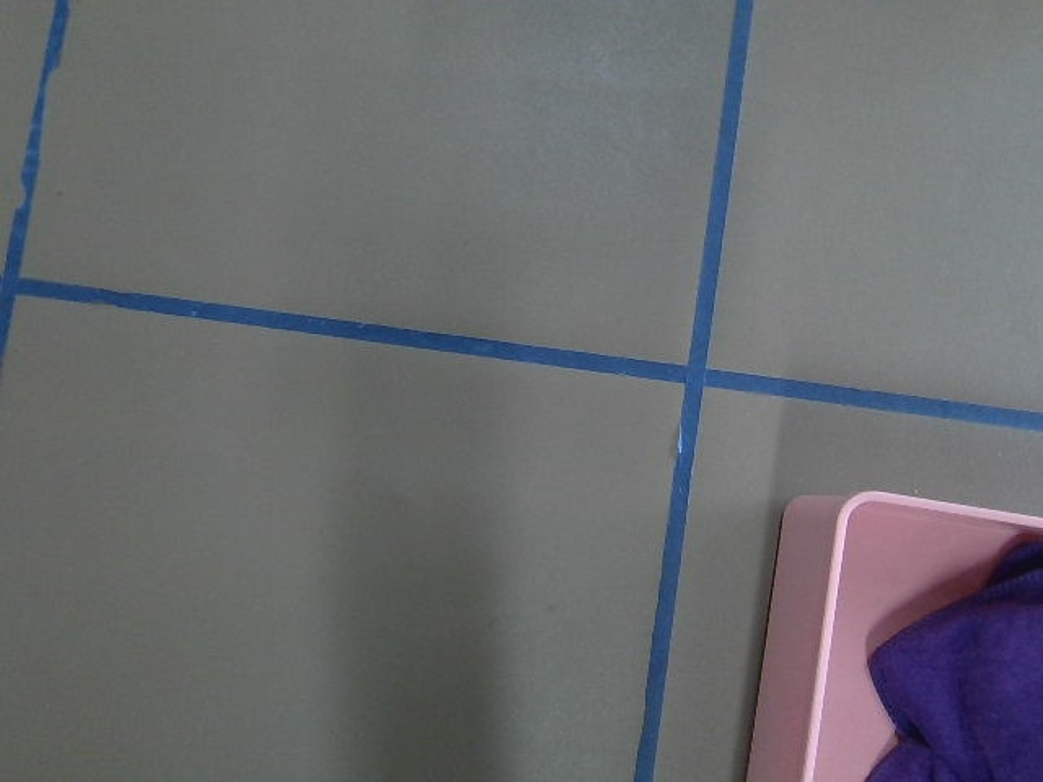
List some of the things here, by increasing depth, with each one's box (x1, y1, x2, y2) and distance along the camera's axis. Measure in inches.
- purple cloth: [869, 541, 1043, 782]; 14.8 in
- pink plastic bin: [746, 492, 1043, 782]; 16.2 in

